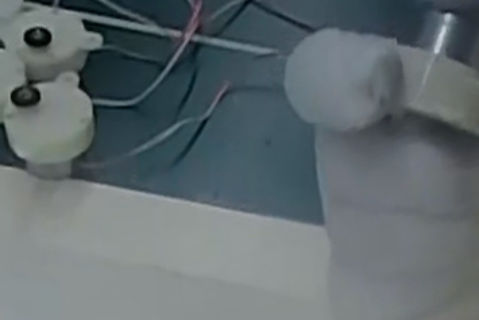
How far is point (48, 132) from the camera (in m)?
0.38
